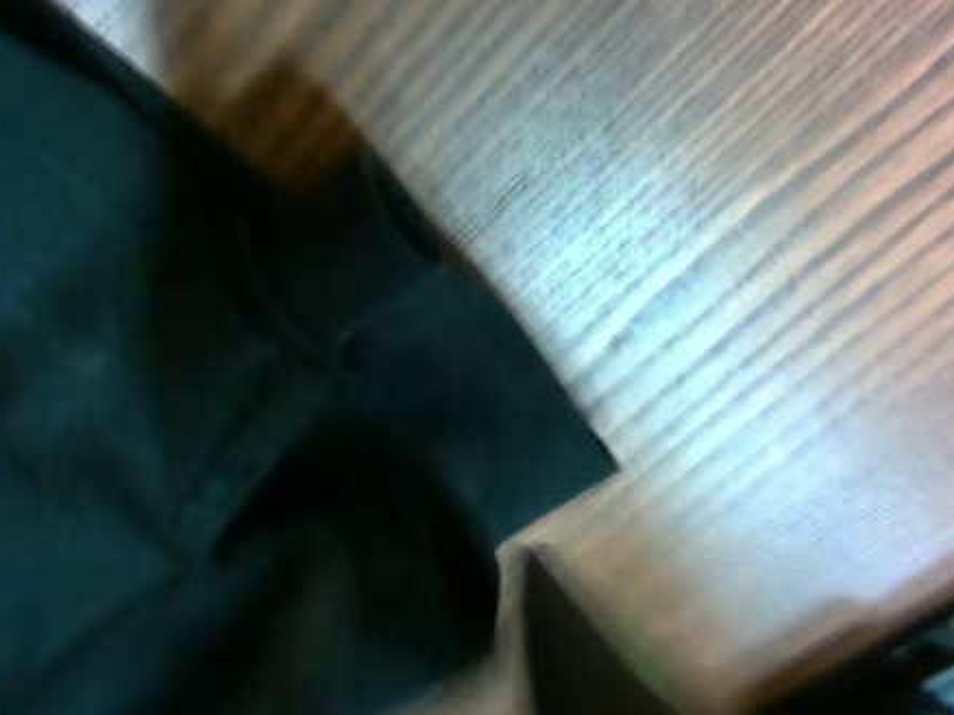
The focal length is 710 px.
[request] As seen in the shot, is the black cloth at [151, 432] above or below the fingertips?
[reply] In the shot, the black cloth at [151, 432] is above the fingertips.
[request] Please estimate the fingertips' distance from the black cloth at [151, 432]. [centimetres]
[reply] Measured from the fingertips, the black cloth at [151, 432] is 8.8 cm away.
